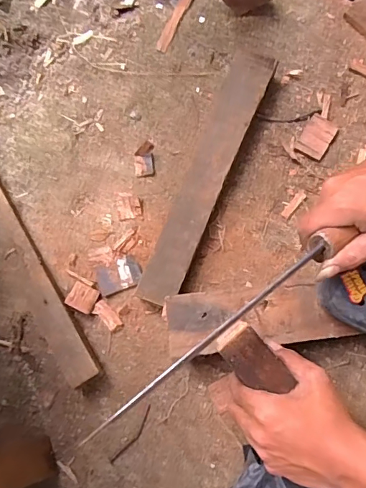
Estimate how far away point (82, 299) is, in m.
0.533
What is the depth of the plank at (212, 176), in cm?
55.6
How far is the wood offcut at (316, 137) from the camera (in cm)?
59.7
